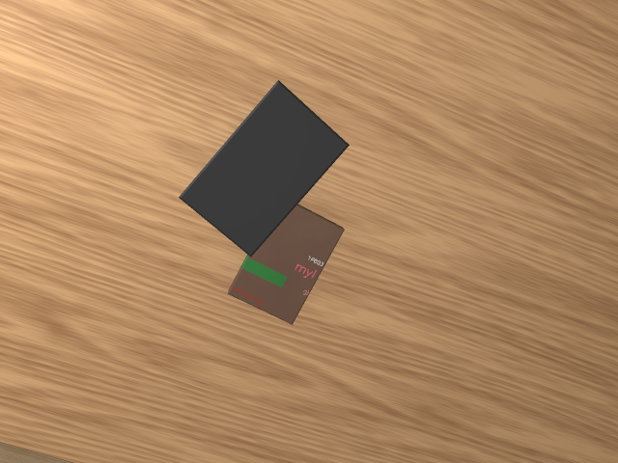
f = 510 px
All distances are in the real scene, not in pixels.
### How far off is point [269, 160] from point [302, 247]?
roughly 18 centimeters

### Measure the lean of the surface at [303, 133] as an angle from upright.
roughly 90°

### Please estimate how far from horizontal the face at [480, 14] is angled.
roughly 0°

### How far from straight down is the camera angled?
roughly 12°

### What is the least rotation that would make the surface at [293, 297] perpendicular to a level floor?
roughly 90°

